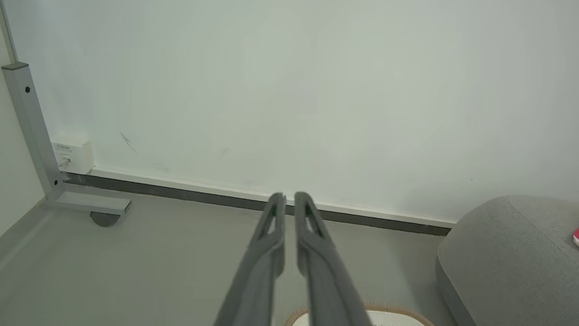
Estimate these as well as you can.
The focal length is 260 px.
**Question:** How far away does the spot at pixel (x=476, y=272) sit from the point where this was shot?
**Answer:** 531 millimetres

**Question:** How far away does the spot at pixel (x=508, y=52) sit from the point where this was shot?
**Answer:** 615 millimetres

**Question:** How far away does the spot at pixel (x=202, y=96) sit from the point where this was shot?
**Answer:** 641 millimetres

